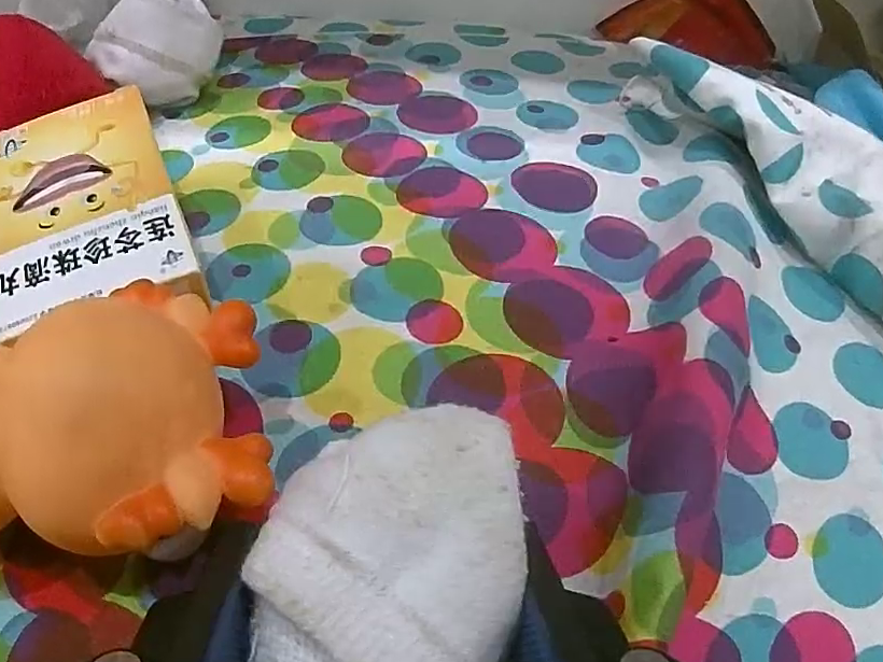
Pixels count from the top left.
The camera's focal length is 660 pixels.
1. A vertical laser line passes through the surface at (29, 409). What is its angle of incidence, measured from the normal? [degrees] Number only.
22
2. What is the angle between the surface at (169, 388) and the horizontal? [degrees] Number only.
40
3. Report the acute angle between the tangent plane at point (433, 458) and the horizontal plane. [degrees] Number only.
9
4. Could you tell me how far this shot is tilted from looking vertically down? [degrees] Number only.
43
